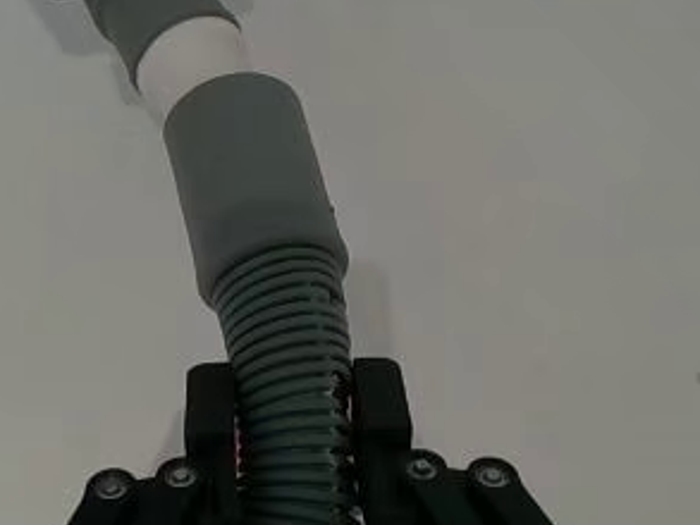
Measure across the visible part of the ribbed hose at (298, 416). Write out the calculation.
Physical size: about 1.8 cm
Opposite edges: (239, 421), (346, 413)
Apparent size = sqrt((346 - 239)^2 + (421 - 413)^2) = 107 px
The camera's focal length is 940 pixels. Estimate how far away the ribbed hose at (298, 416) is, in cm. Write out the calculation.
Distance from the camera = focal length * physical size / apparent size = 940 * 1.8 / 107 = 15.8 cm
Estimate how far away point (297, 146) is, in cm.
17.1
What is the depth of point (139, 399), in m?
0.261
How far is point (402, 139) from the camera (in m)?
0.316
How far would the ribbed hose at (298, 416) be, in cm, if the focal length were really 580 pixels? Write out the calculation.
Distance from the camera = focal length * physical size / apparent size = 580 * 1.8 / 107 = 9.8 cm
